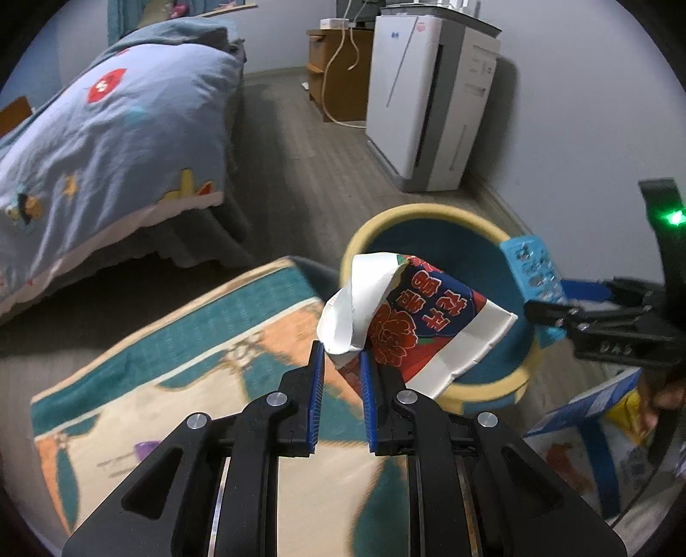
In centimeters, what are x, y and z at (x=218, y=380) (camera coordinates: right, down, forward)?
(-12.3, 9.6, 22.7)

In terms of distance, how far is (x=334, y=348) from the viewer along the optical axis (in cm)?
11.2

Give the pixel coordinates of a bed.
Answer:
(106, 141)

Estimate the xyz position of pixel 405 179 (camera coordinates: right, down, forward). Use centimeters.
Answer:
(19.4, -32.1, 76.2)

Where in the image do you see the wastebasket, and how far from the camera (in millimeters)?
(484, 396), 197 millimeters

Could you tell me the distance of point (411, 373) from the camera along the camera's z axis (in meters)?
0.127

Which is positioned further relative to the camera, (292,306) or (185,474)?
(292,306)

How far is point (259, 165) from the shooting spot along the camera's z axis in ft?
2.837

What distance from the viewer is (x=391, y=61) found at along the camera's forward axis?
578 millimetres

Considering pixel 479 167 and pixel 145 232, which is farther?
pixel 479 167

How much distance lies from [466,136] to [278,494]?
35.66 inches

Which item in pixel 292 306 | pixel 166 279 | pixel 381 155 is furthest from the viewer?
pixel 381 155

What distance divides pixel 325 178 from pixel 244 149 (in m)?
0.433

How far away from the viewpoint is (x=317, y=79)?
3.471ft

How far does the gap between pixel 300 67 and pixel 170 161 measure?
108.25 inches

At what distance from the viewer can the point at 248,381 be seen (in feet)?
0.753

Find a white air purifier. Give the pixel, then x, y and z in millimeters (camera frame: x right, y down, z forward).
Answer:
(432, 103), at (234, -473, 547)

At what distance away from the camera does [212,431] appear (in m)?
0.061

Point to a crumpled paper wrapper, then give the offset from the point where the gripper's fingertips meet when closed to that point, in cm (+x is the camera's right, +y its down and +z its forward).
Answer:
(411, 325), offset (3.2, -1.5, -1.0)

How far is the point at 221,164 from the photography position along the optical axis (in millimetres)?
296

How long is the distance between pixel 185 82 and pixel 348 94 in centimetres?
104.7

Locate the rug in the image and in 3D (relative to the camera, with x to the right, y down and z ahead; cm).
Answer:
(180, 355), at (-17.4, 7.8, 23.7)
